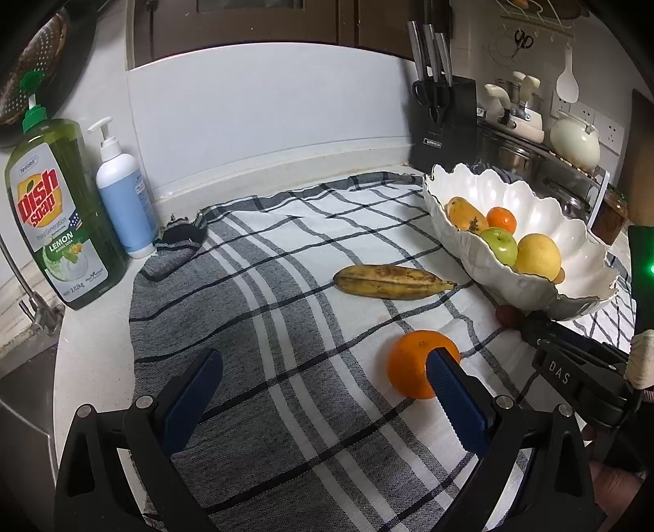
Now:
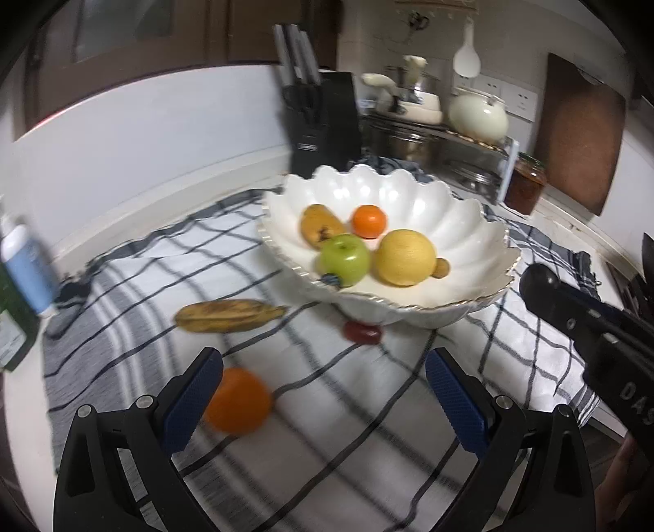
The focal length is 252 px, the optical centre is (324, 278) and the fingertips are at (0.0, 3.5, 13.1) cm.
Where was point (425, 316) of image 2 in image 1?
[564, 306]
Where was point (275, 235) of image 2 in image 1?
[441, 216]
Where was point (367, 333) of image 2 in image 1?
[516, 317]
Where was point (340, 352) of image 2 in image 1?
[493, 331]
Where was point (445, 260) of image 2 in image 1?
[562, 269]
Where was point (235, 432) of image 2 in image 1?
[416, 397]
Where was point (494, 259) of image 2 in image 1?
[596, 275]
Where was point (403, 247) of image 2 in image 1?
[542, 249]
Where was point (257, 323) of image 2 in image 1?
[427, 293]
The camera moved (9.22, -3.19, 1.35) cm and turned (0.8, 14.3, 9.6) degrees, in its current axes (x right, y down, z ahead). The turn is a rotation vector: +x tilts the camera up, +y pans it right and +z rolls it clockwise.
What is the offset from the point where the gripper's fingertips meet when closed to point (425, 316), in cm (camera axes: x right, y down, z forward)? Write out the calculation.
Match in image 1: (564, 306)
Lens distortion: too large to triangulate
Depth ~ 16.5 cm
Right of the camera ~ 7.1 cm
Down from the camera ~ 2.7 cm
Offset = (right, down, depth) - fingertips = (7.1, 2.7, 16.5) - (0.0, 3.5, 13.1) = (7.1, -0.8, 3.4) cm
Between the fingers? no
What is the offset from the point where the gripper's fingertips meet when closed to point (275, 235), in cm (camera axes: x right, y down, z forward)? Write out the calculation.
Match in image 1: (441, 216)
Lens distortion: too large to triangulate
Depth ~ 23.9 cm
Right of the camera = (x - centre x) * depth / focal length = (275 - 324) * 23.9 / 252 = -4.6 cm
Down from the camera = (y - centre y) * depth / focal length = (235 - 278) * 23.9 / 252 = -4.1 cm
Offset = (right, down, depth) - fingertips = (-4.6, -4.1, 23.9) - (0.0, 3.5, 13.1) = (-4.6, -7.6, 10.8) cm
Between the fingers? no
